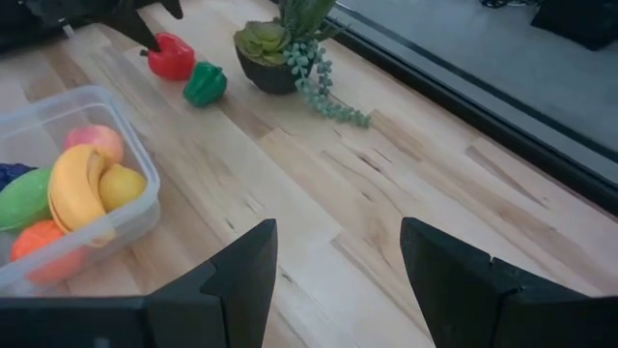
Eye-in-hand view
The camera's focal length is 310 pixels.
Which horizontal direction in the frame leads the peach-pink fruit at [95, 134] to the dark green vegetable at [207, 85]?
Answer:
right
To put the dark green vegetable where the banana is, should it go right or left in the photo?
Answer:
left
vertically in the picture, does the peach-pink fruit at [95, 134] go down or up to reach the banana?
Answer:
down
Is the banana at a larger or smaller distance from the camera than the dark green vegetable? Say farther or closer.
Answer:
closer
If the fingers spread to 2 cm, is the dark green vegetable too wide for them? Reply YES or NO.
Answer:
YES
With the wrist camera held in place, toward which side should the lemon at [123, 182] be moved to centre it horizontally in the image?
Answer:
right
